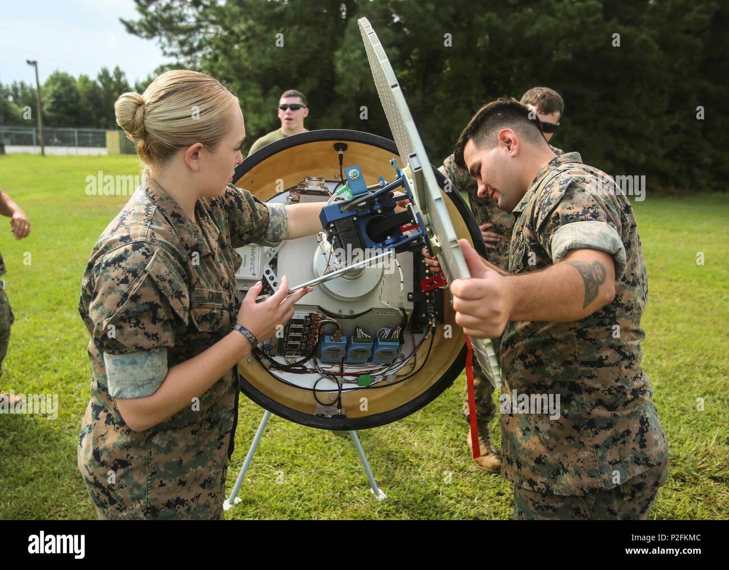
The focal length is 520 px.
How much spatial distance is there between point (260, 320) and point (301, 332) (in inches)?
38.3

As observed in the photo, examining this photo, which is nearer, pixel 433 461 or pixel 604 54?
pixel 433 461

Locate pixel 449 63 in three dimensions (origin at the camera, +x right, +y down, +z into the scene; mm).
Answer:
(3344, -8742, 20578)

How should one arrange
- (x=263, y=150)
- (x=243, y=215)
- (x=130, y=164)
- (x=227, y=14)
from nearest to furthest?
1. (x=243, y=215)
2. (x=263, y=150)
3. (x=227, y=14)
4. (x=130, y=164)

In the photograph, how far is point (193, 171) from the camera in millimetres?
1725

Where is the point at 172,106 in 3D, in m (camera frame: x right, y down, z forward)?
(-0.60, -0.56, 1.64)

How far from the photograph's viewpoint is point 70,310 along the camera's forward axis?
21.2 feet

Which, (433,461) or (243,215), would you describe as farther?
(433,461)

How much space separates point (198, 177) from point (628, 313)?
1.55 m

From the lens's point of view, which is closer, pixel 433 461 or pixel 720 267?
pixel 433 461

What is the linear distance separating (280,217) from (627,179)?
21.6m

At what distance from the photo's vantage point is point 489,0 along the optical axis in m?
19.0

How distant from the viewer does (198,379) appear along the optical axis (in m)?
1.63

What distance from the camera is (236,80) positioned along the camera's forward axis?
17.6 metres

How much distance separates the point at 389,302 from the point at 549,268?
147 centimetres

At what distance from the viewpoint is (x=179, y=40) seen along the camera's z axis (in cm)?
2077

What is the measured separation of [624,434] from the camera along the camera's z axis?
1879 millimetres

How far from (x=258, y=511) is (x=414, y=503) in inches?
40.3

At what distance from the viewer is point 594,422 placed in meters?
1.88

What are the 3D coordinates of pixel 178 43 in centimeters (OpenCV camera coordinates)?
(-740, -959, 2080)

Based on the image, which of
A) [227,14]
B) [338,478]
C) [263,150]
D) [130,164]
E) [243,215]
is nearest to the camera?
[243,215]

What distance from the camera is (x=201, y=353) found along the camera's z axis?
173 centimetres

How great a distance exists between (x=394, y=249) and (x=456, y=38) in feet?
64.0
